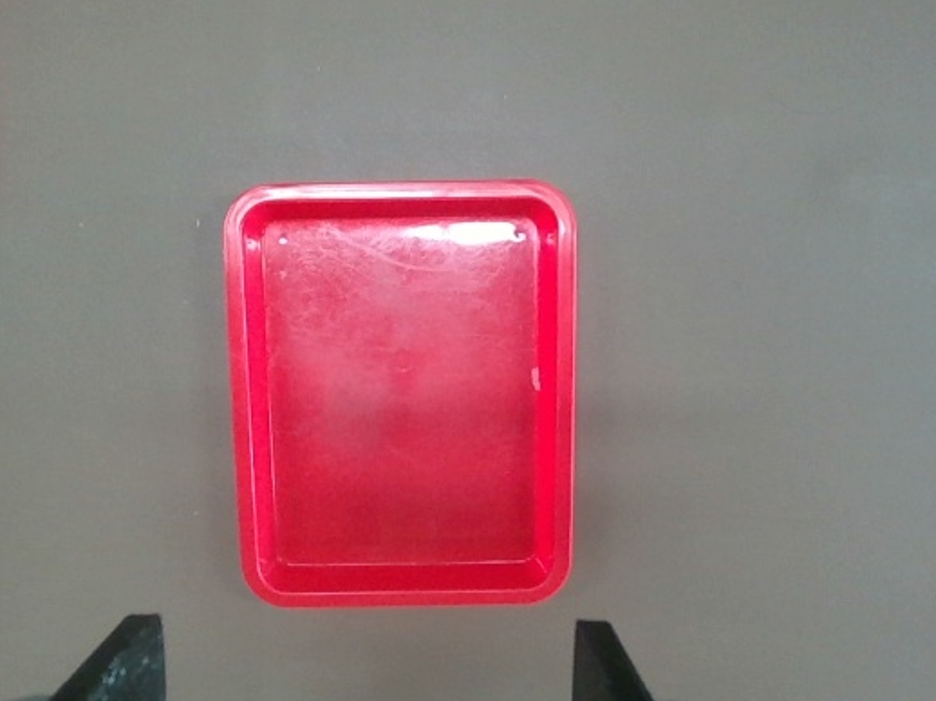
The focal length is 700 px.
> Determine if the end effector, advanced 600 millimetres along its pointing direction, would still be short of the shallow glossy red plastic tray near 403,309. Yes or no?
No
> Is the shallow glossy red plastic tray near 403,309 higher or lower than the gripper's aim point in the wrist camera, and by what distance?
Up by 70 millimetres
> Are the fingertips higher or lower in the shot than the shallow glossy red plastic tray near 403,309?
Lower
